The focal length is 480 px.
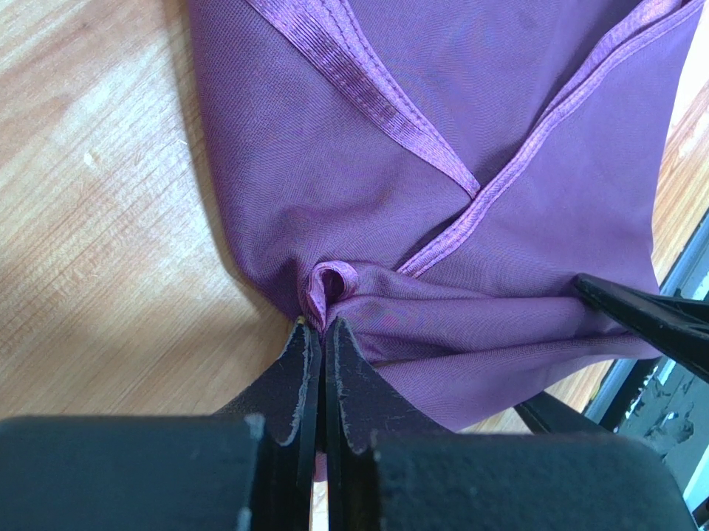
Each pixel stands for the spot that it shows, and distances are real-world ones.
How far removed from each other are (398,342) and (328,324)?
0.111 ft

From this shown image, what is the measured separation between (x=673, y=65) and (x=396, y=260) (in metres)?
0.19

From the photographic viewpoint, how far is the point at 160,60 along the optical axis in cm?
11.8

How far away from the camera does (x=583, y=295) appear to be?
0.651 ft

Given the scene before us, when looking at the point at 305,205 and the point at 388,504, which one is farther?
the point at 305,205

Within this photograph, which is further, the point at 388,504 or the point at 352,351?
the point at 352,351

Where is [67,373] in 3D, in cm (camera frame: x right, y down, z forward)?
(-7.3, 2.7, 11.6)

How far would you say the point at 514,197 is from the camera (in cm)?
19.5

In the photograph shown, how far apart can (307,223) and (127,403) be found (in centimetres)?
7.1

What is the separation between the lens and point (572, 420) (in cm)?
20.2

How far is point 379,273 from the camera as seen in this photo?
15.6cm

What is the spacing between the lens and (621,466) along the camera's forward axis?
0.03 metres

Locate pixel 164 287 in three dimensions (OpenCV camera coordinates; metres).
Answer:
(-0.052, 0.006, 0.127)

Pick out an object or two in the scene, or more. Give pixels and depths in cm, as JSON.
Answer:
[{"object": "napkin", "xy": [379, 166], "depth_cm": 15.9}]

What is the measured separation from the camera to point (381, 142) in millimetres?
158

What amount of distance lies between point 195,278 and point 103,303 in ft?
0.08

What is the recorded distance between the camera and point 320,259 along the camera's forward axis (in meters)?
0.15

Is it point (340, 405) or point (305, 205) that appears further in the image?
point (305, 205)
